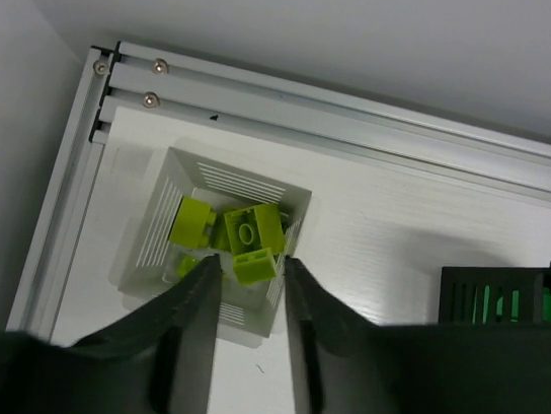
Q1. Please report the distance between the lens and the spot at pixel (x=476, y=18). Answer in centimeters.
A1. about 24.4 cm

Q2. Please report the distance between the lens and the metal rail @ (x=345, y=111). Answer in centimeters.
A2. about 33.2 cm

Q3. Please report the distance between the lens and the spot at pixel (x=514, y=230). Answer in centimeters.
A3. about 31.2 cm

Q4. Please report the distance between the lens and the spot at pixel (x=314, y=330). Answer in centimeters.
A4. about 7.8 cm

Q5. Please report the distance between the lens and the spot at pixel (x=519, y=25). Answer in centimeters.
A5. about 24.2 cm

